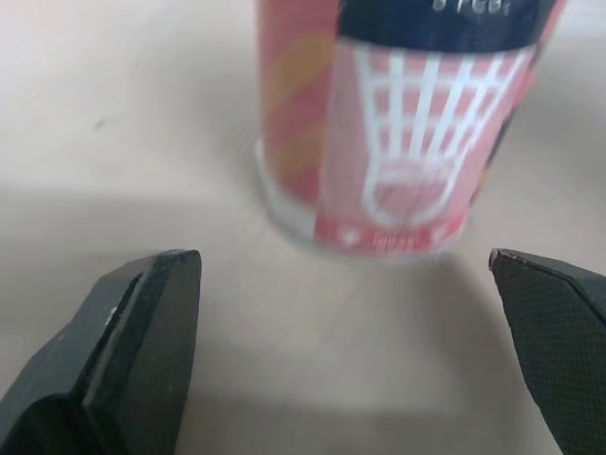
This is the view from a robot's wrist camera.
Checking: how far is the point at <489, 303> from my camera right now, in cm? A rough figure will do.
About 11 cm

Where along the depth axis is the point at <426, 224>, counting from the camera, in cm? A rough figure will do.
About 10 cm

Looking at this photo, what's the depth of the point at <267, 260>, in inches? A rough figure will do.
About 5 in

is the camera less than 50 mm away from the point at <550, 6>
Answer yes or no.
No

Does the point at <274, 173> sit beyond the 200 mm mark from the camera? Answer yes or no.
No

